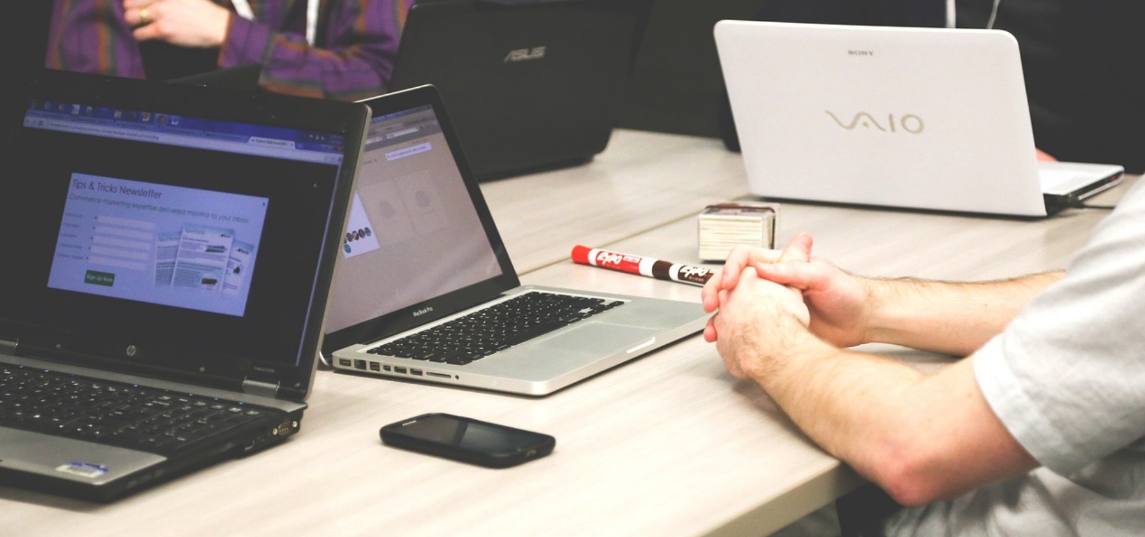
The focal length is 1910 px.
**distance camera the black laptop keyboard at (495, 327)**
1.58 m.

**Okay, how far behind the black smartphone at (469, 438) does the white sony vaio laptop at (893, 120) sit?**
0.58 m.

**Pick the nearer of the spot at (1026, 337) and the spot at (52, 347).**
The spot at (1026, 337).

**Could you estimate how far the spot at (116, 247) is from the camera?**
1.47 m.

